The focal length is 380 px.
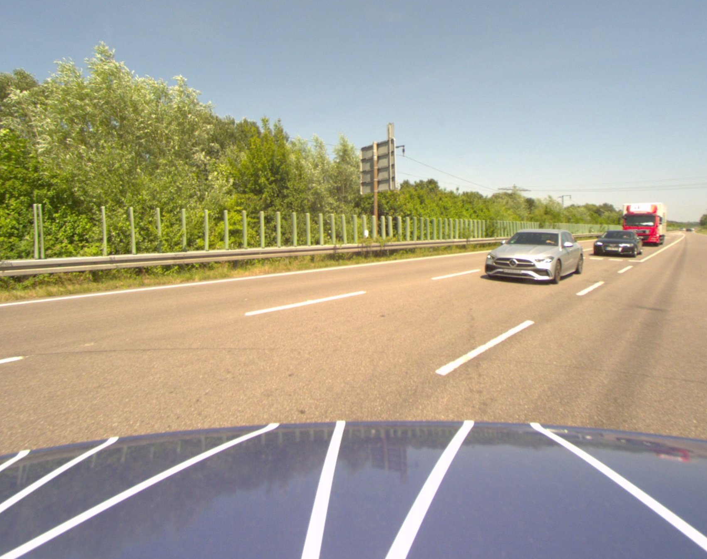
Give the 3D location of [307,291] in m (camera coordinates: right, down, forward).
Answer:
(-1.14, 0.28, 9.27)

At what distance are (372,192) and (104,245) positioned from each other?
558 inches

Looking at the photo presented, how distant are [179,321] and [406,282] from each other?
6.40 metres

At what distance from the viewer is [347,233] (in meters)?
15.7

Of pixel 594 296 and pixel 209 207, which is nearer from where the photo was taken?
pixel 594 296

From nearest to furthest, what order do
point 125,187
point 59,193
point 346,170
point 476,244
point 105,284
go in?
point 105,284 → point 59,193 → point 125,187 → point 346,170 → point 476,244

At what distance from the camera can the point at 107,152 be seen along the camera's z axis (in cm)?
1066

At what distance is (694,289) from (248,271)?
1272 centimetres

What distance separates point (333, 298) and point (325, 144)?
13531 mm

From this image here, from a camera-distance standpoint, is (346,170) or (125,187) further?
(346,170)

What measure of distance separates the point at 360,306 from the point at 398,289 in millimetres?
2083

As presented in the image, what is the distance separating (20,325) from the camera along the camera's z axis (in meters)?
6.10

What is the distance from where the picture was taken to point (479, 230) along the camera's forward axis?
999 inches

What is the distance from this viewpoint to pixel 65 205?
404 inches

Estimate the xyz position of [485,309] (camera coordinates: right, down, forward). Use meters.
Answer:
(2.58, 0.57, 7.71)

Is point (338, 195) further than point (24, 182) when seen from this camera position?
Yes

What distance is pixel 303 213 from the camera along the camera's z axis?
671 inches

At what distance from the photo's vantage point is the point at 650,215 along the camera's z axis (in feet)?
102

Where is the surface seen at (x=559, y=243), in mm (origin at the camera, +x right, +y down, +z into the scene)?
(6398, -1171, 12003)

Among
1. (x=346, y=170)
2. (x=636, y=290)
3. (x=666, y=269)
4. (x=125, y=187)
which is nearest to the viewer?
(x=636, y=290)

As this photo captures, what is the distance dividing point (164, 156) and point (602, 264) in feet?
60.5

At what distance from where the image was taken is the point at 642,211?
31581 millimetres

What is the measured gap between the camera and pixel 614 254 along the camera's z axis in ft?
66.2
